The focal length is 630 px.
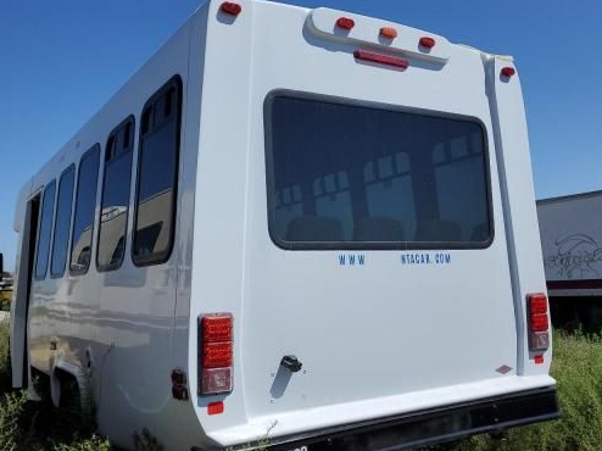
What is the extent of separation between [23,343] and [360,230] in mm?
4988

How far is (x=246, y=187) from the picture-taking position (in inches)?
127

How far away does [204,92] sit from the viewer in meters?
3.13

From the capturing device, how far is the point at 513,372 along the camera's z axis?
410 centimetres

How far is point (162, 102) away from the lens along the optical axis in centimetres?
356

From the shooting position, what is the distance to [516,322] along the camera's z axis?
4137 millimetres

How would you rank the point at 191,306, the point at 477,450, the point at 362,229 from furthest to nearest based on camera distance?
the point at 477,450 → the point at 362,229 → the point at 191,306

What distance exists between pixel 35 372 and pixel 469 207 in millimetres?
4595

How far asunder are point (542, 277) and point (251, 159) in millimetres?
2187

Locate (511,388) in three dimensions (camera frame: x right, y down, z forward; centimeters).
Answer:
(129, 100, 395)

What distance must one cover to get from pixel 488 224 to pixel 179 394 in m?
2.27

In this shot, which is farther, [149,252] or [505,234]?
[505,234]

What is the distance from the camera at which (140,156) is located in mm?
3783

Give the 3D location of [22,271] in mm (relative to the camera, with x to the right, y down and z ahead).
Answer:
(-3202, 524, 7111)

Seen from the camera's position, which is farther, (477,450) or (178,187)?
(477,450)

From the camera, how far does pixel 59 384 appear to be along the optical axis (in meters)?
5.28

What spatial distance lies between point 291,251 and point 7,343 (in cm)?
767

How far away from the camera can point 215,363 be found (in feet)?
9.77

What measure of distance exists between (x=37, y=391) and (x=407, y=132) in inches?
171

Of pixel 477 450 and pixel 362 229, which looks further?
pixel 477 450

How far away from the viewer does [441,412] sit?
3636 millimetres

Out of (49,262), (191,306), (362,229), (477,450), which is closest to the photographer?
(191,306)

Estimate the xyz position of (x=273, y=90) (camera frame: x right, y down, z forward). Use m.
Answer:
(-0.15, -0.72, 3.39)
